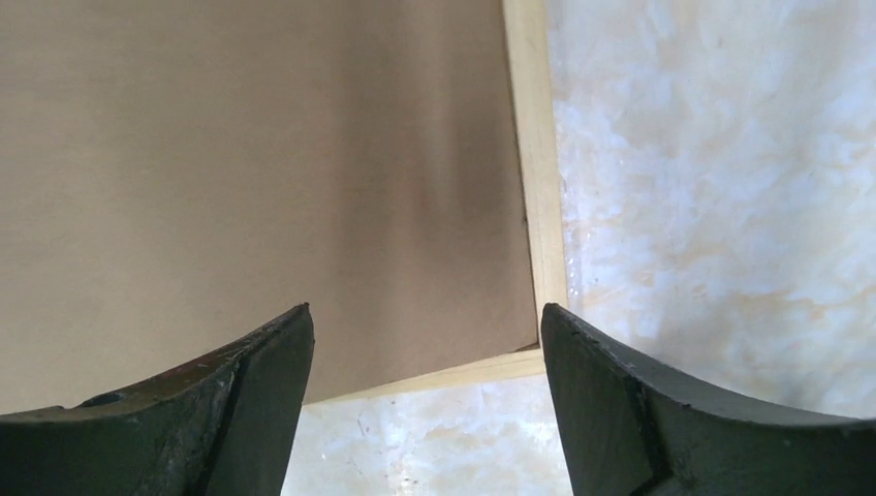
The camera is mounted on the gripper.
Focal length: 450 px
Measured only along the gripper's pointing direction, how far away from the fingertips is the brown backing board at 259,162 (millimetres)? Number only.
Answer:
85
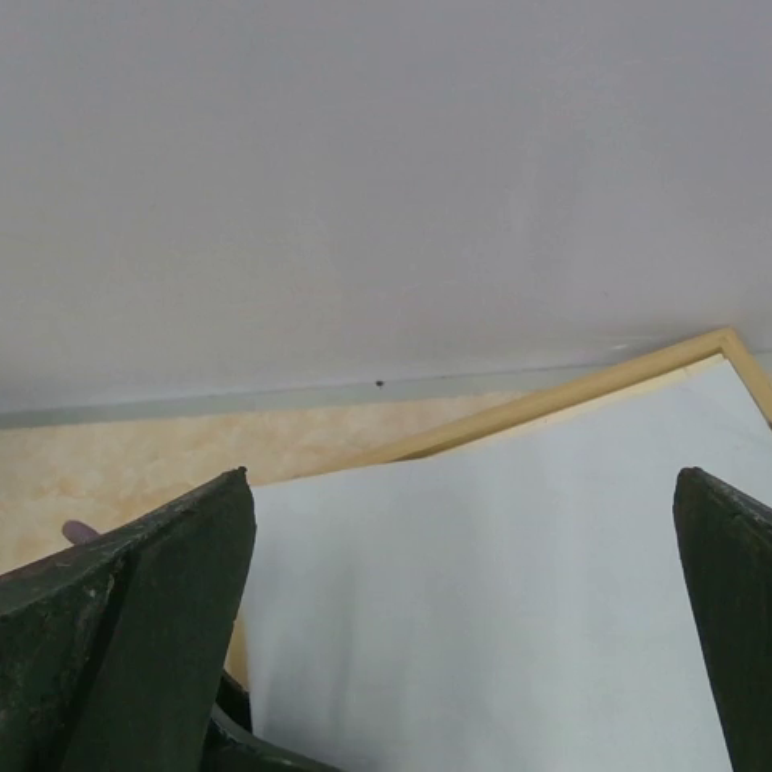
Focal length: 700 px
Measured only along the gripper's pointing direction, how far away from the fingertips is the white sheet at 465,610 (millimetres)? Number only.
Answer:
105
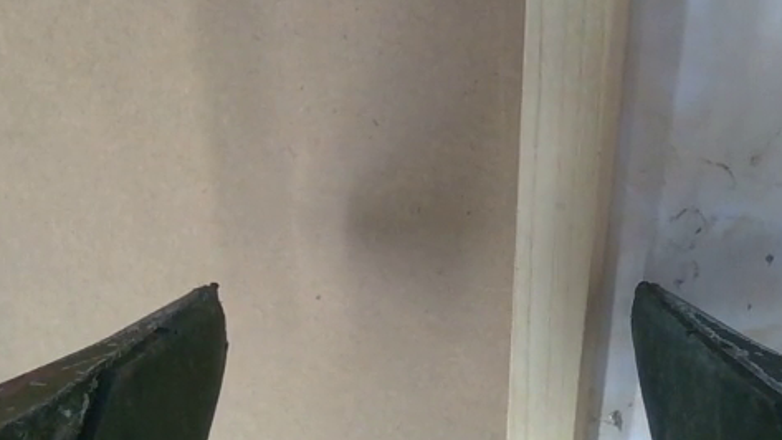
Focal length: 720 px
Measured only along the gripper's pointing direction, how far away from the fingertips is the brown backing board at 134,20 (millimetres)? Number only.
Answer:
66
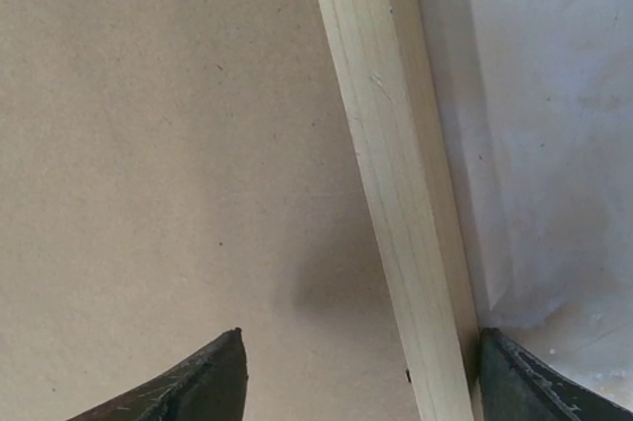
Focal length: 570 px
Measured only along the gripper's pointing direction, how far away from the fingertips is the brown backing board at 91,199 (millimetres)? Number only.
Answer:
50
